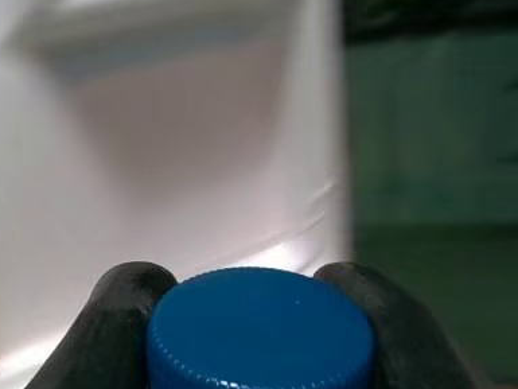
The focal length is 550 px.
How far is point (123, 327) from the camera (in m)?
0.07
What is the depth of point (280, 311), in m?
0.07
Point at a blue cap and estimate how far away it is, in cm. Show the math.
Position in the image: (263, 351)
Edge pixels: (148, 358), (368, 383)
Apparent size = sqrt((368 - 148)**2 + (383 - 358)**2) = 221 px
Physical size ~ 2.6 cm
Depth = focal length * physical size / apparent size = 550 * 2.6 / 221 = 6.5 cm
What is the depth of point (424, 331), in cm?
7.0
